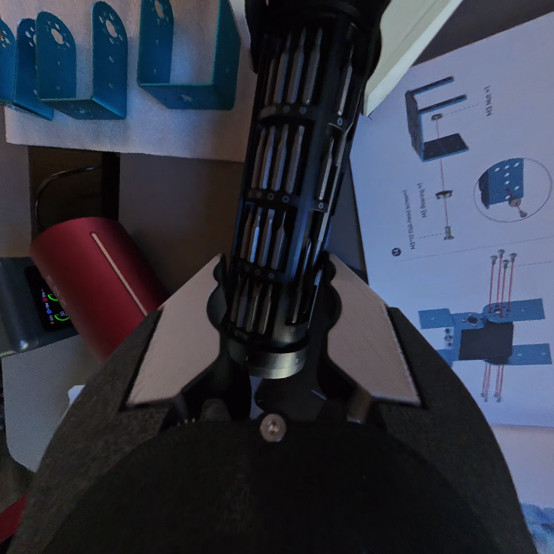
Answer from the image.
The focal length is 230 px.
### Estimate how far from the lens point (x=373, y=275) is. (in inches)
5.8

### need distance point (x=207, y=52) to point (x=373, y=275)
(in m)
0.187

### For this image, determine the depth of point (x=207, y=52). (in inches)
6.2

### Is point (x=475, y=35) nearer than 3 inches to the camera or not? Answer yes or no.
No.

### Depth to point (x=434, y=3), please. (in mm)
75

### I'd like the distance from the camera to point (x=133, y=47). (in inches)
6.8

